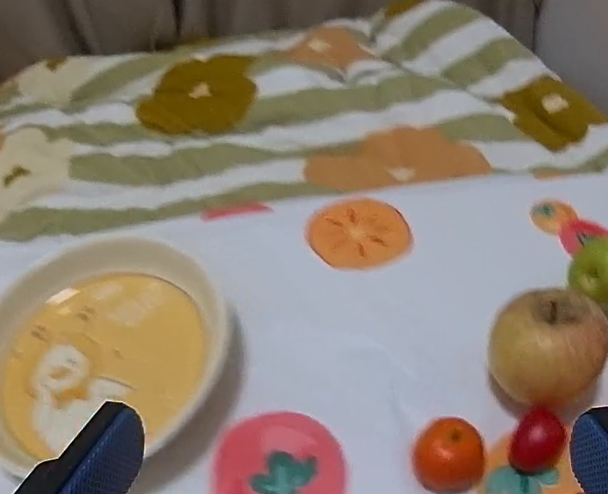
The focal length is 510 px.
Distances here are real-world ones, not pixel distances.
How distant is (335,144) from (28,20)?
3.184 feet

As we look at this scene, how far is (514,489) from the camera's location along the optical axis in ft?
0.770

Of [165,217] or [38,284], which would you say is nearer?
[38,284]

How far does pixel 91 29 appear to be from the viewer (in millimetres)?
1181

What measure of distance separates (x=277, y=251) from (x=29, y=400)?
21.9cm

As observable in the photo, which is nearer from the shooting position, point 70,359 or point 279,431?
point 279,431

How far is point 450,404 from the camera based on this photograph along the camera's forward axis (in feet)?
0.922

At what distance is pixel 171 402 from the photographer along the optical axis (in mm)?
291

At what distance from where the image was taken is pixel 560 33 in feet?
3.952

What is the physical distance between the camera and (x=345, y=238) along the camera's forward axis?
39.8 centimetres

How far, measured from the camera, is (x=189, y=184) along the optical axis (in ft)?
2.639

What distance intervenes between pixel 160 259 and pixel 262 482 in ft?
0.592

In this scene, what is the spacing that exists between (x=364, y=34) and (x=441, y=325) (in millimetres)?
1073

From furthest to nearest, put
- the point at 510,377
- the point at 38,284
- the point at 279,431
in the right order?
the point at 38,284 → the point at 279,431 → the point at 510,377

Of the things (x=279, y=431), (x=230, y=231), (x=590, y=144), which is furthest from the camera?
(x=590, y=144)

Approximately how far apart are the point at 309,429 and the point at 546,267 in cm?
21.7

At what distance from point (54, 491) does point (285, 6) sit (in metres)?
1.411

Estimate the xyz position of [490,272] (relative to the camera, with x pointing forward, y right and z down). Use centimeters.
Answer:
(35.8, 13.8, 1.9)

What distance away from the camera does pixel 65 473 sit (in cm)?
8.3

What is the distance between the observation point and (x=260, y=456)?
26.8 centimetres

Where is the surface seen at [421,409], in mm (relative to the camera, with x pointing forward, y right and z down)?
(281, 68, 95)

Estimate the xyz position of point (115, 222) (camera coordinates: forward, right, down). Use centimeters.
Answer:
(75.7, -29.7, -3.9)

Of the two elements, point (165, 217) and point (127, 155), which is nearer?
point (165, 217)
